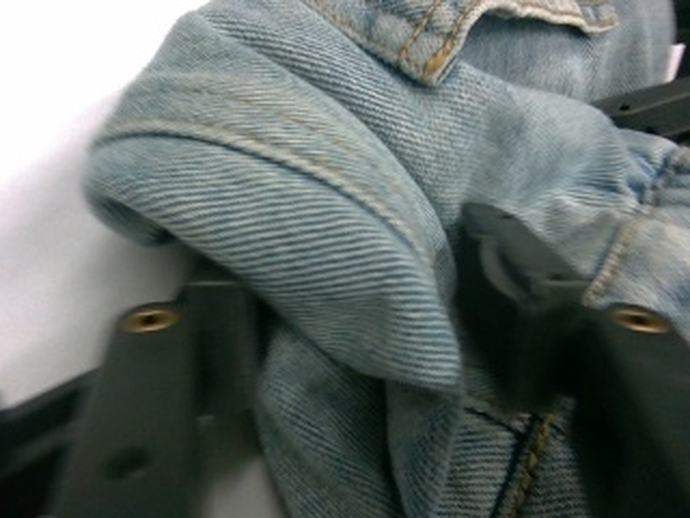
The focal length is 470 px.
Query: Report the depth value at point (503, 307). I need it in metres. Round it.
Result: 0.08
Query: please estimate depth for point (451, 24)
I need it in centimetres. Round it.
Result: 10
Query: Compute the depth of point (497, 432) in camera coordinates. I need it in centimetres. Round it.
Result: 8
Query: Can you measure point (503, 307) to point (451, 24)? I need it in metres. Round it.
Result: 0.06
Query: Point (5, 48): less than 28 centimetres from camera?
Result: Yep
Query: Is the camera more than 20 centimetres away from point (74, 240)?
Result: Nope
